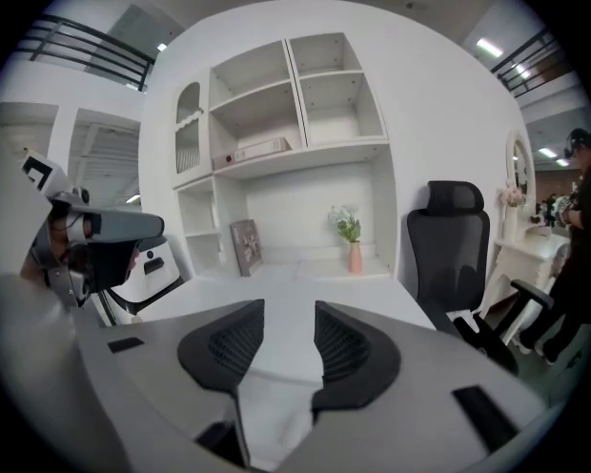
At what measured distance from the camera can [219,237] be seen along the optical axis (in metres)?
0.922

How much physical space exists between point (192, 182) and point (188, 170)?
0.209 ft

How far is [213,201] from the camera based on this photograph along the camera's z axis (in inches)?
33.84

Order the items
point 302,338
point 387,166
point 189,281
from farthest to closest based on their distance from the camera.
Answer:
point 189,281, point 387,166, point 302,338

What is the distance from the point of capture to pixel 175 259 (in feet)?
3.492

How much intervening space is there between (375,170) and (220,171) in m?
0.686

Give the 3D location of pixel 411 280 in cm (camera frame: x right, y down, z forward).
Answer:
(69.1, 26.6, 71.5)

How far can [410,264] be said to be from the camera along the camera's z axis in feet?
2.282

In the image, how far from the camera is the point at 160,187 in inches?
36.28

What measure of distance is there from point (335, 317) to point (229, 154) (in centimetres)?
65.0

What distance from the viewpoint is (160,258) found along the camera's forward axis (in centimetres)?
77.7

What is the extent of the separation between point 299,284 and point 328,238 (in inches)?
12.15

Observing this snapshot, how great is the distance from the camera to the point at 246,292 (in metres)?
0.566

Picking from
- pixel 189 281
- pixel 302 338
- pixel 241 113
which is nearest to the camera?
pixel 302 338

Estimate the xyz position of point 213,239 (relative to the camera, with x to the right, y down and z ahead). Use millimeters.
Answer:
(-545, 24, 874)

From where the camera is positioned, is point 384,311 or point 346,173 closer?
point 384,311

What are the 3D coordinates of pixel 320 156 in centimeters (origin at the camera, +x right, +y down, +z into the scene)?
(10.4, -32.2, 53.6)

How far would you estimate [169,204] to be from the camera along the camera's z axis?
36.79 inches

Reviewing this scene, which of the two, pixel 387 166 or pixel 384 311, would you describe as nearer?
pixel 384 311

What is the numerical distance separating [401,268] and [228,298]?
896mm

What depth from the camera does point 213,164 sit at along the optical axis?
534 millimetres

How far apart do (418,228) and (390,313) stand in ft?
1.539
